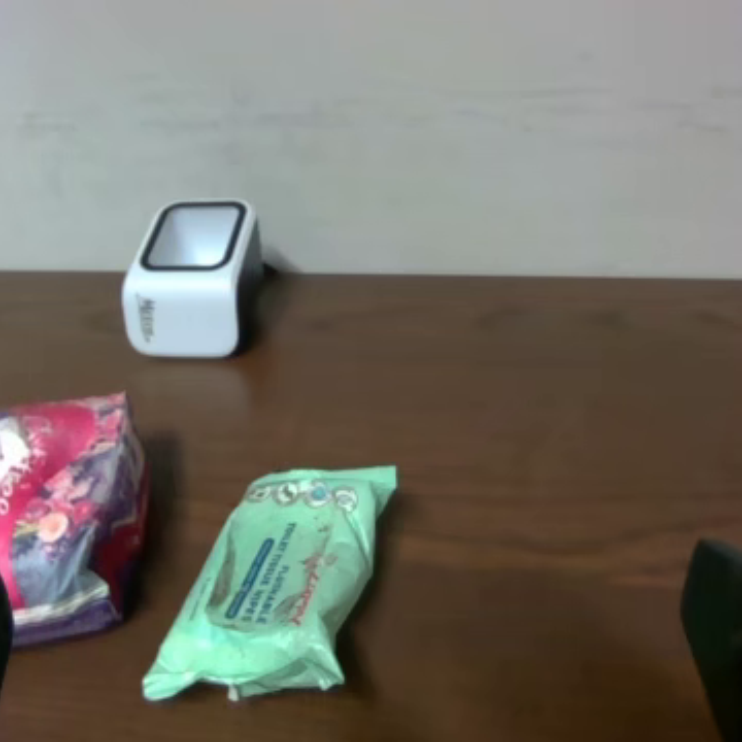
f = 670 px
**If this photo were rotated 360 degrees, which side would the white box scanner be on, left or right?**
left

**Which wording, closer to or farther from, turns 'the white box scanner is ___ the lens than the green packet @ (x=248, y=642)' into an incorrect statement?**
closer to

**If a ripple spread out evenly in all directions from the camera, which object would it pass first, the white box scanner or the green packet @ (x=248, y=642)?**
the green packet

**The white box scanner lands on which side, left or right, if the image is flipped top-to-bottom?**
left

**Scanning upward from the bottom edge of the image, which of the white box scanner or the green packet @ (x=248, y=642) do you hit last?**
the white box scanner

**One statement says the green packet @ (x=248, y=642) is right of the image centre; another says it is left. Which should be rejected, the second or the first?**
the first

